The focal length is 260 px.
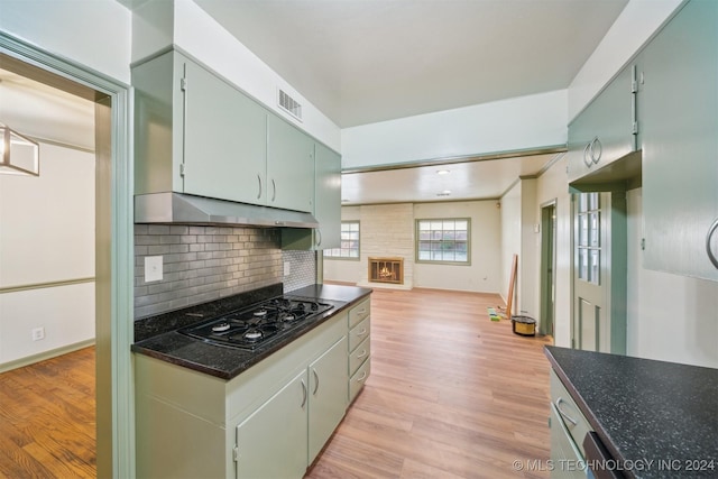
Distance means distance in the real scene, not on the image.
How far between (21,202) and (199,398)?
142 inches

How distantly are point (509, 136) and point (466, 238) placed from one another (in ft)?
16.2

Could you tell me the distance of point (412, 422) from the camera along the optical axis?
207cm

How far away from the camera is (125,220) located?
1.23m

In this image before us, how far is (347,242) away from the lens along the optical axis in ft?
25.7

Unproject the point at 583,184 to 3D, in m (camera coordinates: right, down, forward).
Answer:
(1.48, -0.36, 1.73)

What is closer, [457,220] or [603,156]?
[603,156]

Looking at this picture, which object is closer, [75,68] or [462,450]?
[75,68]

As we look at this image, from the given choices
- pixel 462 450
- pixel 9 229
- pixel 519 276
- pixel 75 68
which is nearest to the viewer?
pixel 75 68

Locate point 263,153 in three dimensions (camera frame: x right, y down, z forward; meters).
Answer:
(-0.60, -0.54, 1.64)

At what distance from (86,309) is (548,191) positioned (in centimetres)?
612

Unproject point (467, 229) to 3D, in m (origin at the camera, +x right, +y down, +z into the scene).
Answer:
(2.78, -0.26, 6.73)

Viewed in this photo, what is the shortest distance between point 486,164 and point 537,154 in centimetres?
121

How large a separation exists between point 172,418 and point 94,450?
128cm

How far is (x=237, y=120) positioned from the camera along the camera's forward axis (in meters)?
1.47

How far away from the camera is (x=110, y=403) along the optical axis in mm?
1246

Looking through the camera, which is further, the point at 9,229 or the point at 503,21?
the point at 9,229

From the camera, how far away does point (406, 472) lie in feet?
5.32

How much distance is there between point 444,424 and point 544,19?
268 cm

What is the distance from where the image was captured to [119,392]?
4.08 ft

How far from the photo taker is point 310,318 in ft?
5.52

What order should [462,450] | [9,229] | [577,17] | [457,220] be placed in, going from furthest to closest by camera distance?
[457,220], [9,229], [462,450], [577,17]

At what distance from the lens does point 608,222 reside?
1877 mm
